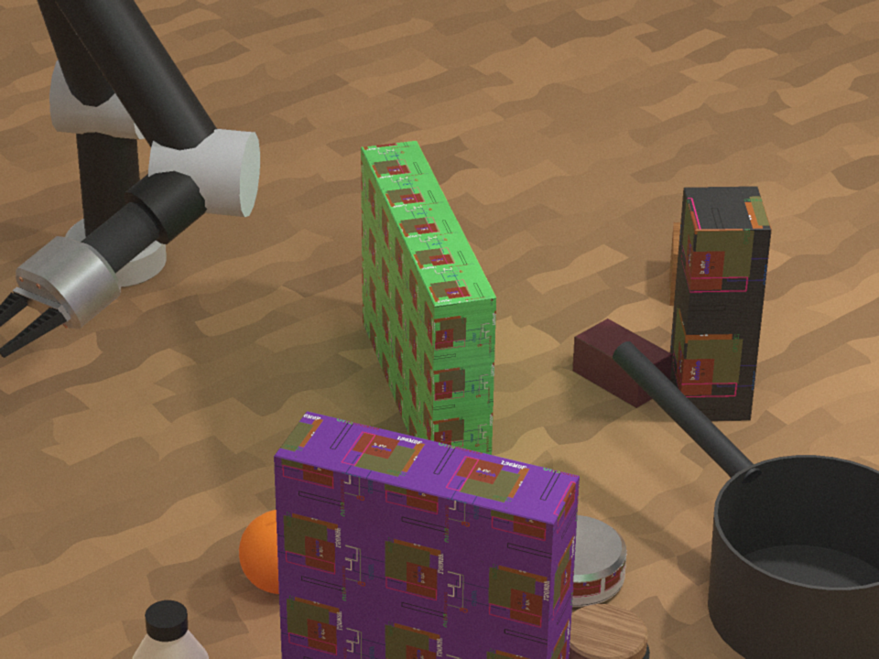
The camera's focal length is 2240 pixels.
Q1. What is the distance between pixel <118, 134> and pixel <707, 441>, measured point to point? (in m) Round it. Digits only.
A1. 0.7

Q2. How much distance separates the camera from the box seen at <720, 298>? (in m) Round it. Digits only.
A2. 2.0

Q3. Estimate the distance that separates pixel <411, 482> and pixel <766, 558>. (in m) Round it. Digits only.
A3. 0.5

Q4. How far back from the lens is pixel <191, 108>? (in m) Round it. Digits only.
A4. 2.0

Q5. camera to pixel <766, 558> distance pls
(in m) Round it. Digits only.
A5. 1.9

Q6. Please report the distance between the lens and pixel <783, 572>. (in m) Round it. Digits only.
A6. 1.9

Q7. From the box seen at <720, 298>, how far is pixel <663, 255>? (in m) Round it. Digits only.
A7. 0.3

